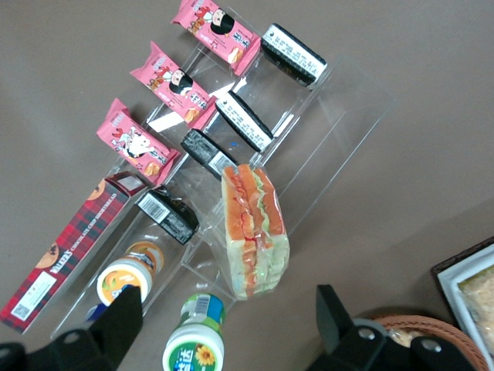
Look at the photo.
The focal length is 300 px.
Q1. Please say whether the sandwich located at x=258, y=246 appears left or right of the red plaid biscuit box located at x=113, y=192 in the photo.
A1. right

Q2. Does the red plaid biscuit box located at x=113, y=192 have to move farther from or closer to the camera to get to the sandwich?
A2. closer

